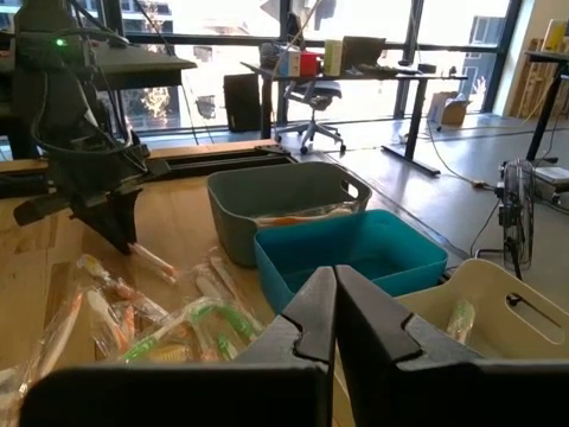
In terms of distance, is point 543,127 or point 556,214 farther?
point 543,127

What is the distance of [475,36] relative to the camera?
169.11 inches

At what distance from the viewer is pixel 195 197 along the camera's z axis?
25.62 inches

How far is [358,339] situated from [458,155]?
12.406 feet

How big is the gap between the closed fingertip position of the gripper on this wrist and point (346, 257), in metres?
0.39

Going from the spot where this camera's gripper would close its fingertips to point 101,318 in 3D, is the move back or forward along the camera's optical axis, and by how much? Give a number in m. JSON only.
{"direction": "forward", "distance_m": 0.237}

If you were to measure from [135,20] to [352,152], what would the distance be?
209.7 centimetres

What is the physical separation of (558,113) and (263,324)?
4770 millimetres

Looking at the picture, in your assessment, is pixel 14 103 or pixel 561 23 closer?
pixel 14 103

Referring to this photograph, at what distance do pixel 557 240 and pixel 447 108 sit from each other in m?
2.39

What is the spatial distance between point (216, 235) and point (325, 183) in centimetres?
18.5

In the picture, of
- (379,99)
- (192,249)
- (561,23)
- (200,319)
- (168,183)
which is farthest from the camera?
(379,99)

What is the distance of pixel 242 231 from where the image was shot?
17.58 inches

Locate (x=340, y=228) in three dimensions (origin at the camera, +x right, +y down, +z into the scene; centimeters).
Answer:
(7.1, 1.8, 47.5)

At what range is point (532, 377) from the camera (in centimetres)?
3.4

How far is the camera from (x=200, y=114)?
3555 millimetres

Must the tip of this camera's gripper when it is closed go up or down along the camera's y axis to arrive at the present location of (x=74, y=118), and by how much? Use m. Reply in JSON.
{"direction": "up", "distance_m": 0.119}

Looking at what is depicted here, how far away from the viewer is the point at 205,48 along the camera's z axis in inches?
132.04

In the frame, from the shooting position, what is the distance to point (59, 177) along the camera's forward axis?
1.442ft

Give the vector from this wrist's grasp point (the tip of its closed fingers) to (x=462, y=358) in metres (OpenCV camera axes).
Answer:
(0.010, 0.003, -0.054)

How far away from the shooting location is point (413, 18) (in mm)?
3787

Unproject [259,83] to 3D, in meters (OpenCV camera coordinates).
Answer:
(-0.217, -1.128, 3.356)

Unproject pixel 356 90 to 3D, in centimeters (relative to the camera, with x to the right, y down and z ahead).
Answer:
(75.1, -127.8, 397.2)

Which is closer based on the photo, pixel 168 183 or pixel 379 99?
pixel 168 183

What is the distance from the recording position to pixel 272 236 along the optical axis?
0.44 m

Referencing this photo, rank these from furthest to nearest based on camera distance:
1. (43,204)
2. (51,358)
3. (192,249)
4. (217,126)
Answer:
(217,126), (192,249), (43,204), (51,358)

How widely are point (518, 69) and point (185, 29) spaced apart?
3.83m
